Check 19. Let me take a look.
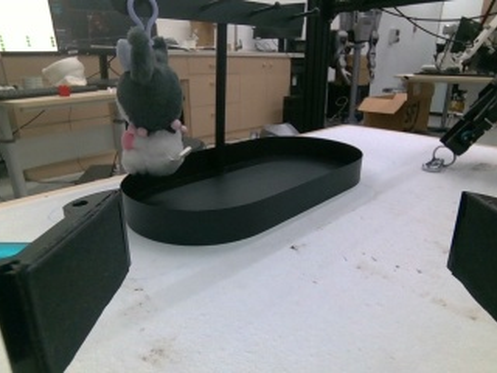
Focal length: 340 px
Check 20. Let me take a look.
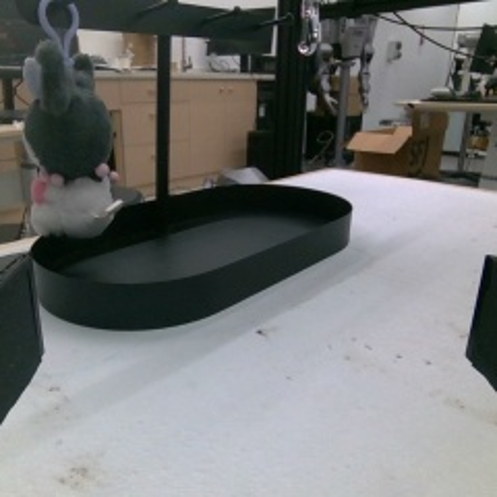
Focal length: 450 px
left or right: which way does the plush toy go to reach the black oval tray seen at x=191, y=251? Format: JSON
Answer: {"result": "right"}
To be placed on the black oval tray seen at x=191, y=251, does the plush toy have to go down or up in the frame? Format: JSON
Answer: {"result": "down"}
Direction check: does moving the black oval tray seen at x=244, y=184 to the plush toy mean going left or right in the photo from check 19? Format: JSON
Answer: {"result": "left"}
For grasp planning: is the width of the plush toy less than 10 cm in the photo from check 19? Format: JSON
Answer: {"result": true}
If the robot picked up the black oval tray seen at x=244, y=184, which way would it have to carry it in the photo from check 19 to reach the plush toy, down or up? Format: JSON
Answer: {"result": "up"}
